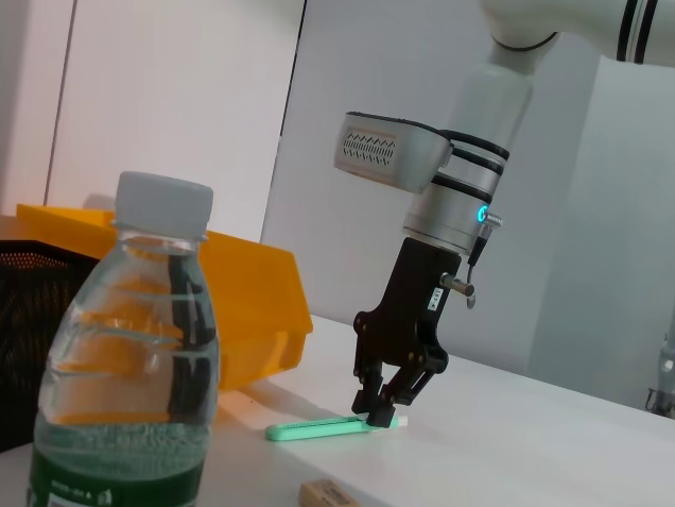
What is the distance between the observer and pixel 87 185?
60.9 cm

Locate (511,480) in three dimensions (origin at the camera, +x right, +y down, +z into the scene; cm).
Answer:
(12.7, 16.7, 48.0)

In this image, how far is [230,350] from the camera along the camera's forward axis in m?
0.451

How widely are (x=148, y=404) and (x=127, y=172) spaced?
7.6cm

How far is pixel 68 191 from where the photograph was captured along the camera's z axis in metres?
0.589

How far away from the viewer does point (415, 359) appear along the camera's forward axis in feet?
1.551

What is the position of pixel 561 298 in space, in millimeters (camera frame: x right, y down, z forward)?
(842, 168, 2450)

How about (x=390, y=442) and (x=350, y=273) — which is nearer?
(x=390, y=442)

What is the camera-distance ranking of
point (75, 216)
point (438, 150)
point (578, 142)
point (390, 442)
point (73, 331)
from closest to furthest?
point (73, 331), point (438, 150), point (390, 442), point (75, 216), point (578, 142)

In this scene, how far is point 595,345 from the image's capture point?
7.979 feet

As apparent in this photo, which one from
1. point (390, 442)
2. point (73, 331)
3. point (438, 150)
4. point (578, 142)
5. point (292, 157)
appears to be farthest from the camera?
point (292, 157)

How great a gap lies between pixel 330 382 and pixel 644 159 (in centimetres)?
209.6

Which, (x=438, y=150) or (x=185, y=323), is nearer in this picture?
(x=185, y=323)

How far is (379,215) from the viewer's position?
34.56 inches

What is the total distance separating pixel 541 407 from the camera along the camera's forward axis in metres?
0.685

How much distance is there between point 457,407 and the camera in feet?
2.061

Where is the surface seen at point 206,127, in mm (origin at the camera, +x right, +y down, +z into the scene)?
(-153, -147, 753)

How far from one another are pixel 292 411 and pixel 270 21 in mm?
519

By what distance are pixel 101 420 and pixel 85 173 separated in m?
0.446

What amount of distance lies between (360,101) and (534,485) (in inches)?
22.00

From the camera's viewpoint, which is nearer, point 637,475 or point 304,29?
point 637,475

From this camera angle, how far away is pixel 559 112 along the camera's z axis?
81.4 cm

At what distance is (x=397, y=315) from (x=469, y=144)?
137 millimetres
